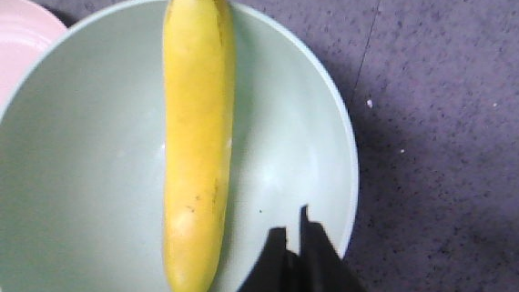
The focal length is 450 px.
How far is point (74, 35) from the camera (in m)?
0.24
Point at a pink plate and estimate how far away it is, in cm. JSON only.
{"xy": [29, 27], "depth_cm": 34.7}
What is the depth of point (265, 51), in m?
0.26
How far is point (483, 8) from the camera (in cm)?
32.6
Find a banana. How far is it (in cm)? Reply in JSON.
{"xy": [198, 38], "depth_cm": 22.0}
